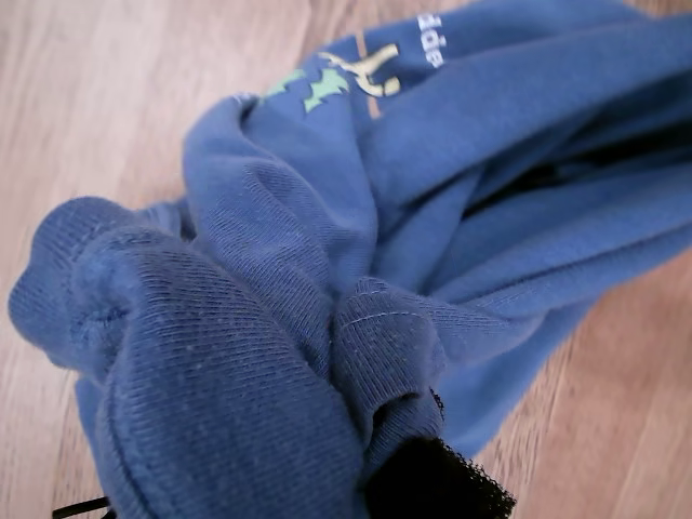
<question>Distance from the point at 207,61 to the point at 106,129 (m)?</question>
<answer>My estimate is 0.060 m.</answer>
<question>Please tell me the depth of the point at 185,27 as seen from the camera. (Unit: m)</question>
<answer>Depth: 0.186 m.</answer>
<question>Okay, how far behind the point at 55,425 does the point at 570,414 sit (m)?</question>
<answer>Close to 0.053 m.</answer>
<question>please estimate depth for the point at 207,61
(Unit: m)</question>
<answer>0.190 m or so.</answer>
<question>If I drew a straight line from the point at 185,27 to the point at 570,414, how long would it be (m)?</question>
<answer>roughly 0.321 m</answer>
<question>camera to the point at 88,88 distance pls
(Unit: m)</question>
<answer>Approximately 0.181 m.</answer>
